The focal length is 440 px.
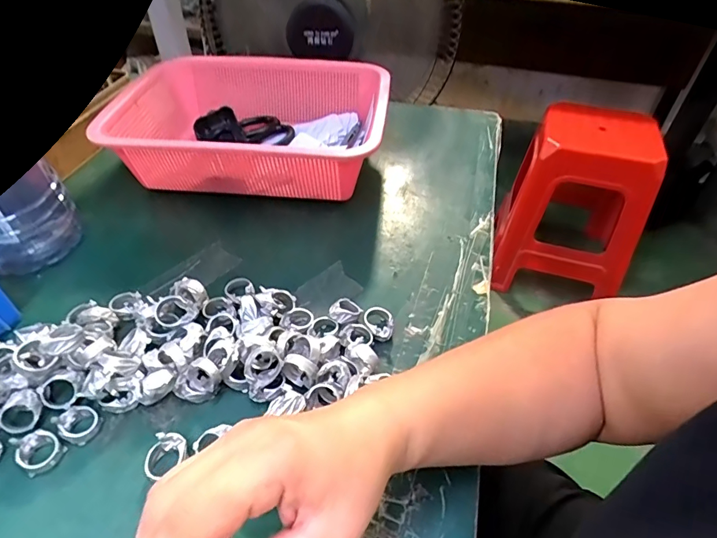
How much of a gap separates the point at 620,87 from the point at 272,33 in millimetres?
1679

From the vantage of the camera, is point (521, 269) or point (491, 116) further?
point (521, 269)

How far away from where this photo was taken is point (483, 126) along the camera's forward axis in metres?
0.595

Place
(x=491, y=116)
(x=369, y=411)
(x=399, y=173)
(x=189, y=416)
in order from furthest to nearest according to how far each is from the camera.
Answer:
(x=491, y=116) → (x=399, y=173) → (x=189, y=416) → (x=369, y=411)

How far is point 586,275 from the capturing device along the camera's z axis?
126.9cm

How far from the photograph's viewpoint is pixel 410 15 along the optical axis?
2.102ft

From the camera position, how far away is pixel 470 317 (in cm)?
38.1

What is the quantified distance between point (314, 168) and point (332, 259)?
3.63 inches

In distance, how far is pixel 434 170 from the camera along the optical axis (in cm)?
54.3

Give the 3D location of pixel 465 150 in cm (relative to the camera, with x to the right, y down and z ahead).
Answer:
(13.8, -15.2, 57.0)

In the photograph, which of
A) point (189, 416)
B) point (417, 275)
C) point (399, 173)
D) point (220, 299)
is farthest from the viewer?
point (399, 173)

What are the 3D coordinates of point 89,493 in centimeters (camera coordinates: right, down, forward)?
(-17.2, 14.4, 28.5)

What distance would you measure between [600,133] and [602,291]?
17.46 inches

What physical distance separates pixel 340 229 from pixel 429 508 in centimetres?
28.0

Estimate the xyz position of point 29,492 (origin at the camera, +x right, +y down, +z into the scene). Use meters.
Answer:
(-0.211, 0.143, 0.286)

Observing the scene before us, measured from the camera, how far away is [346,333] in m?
0.357

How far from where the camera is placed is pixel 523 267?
1.292 m

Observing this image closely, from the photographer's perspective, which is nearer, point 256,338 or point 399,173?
point 256,338

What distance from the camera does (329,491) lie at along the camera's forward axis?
0.621 feet

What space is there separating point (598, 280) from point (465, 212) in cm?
98.4

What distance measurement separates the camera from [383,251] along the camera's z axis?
1.447 ft

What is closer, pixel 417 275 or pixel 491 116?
pixel 417 275

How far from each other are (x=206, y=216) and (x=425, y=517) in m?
0.356
